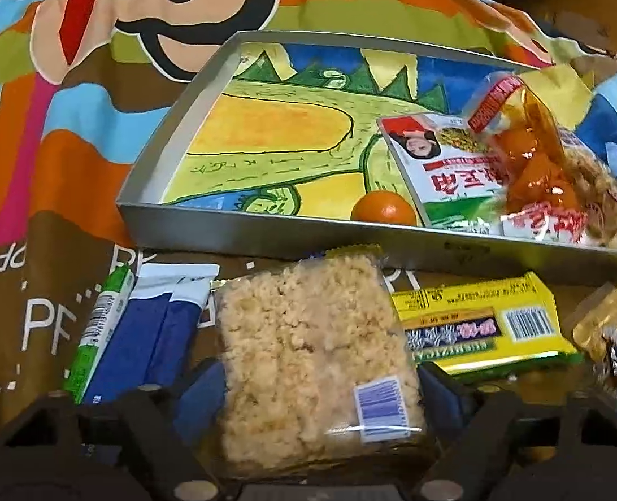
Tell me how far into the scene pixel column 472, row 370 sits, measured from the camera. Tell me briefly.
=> It's 6.2 inches away.
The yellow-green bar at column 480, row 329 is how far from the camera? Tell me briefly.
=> About 6.7 inches.
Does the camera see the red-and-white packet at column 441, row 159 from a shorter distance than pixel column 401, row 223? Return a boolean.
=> false
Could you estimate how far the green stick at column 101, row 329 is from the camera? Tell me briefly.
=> 6.7 inches or so.
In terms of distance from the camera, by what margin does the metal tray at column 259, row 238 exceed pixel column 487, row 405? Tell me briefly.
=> It's 4.8 inches deeper.
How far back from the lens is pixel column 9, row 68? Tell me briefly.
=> Around 11.9 inches.
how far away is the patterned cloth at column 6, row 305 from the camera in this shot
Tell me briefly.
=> The camera is 6.5 inches from the patterned cloth at column 6, row 305.
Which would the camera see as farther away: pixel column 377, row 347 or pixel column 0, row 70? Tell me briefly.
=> Pixel column 0, row 70 is deeper.
